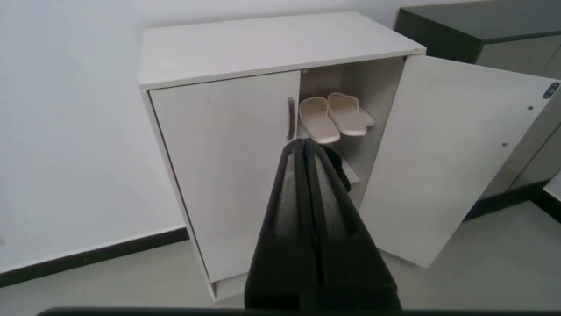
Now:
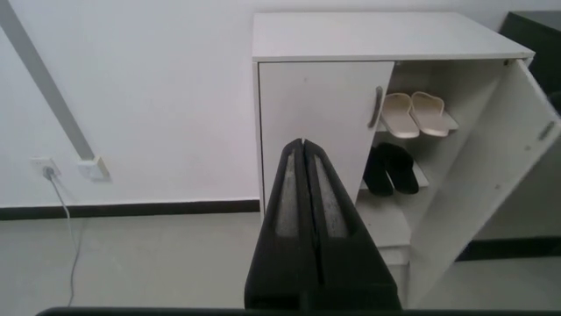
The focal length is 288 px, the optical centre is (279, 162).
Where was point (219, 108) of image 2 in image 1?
[128, 137]
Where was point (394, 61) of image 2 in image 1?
[300, 70]
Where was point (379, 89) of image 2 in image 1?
[290, 99]
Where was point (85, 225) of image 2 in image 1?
out of view
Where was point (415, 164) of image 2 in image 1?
[344, 162]
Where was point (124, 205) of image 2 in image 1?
[32, 265]
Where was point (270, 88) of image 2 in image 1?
[169, 116]
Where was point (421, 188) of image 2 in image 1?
[352, 185]
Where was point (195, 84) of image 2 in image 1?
[91, 115]
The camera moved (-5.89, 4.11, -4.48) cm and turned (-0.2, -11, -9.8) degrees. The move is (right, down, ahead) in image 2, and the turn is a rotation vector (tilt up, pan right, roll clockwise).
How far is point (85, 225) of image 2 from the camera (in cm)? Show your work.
Match in image 1: out of view, so can't triangulate
Depth by eye ≈ 123.9 cm
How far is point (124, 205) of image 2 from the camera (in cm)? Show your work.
Match in image 1: (32, 265)
Lens distortion: small
With the camera's turn undone = (32, 265) rotated by (0.2, 11, 9.8) degrees = (104, 217)
Disparity in x = 104 - 124 = -20 px
Pixels from centre = 104 - 279 = -175 px
Depth = (focal length · move right - pixels from centre · move ahead) / disparity = (288 · (-5.89) - (-175) · (-4.48)) / (-20) = (-1696.32 - 784) / (-20) = -2480.32 / (-20) = 124.0 cm
